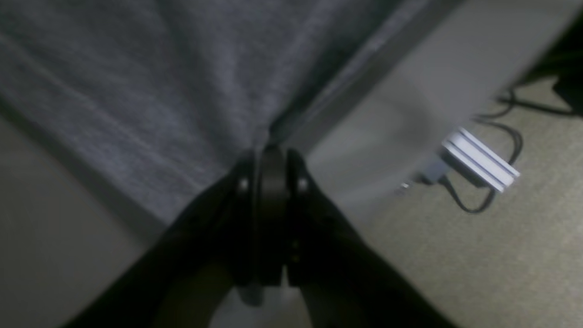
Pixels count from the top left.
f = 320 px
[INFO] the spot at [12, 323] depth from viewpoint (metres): 0.144
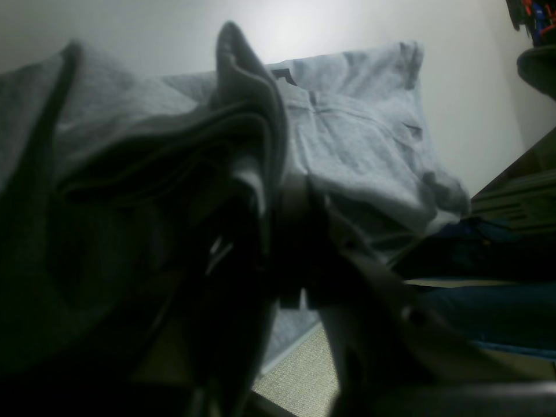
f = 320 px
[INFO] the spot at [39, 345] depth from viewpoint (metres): 0.158
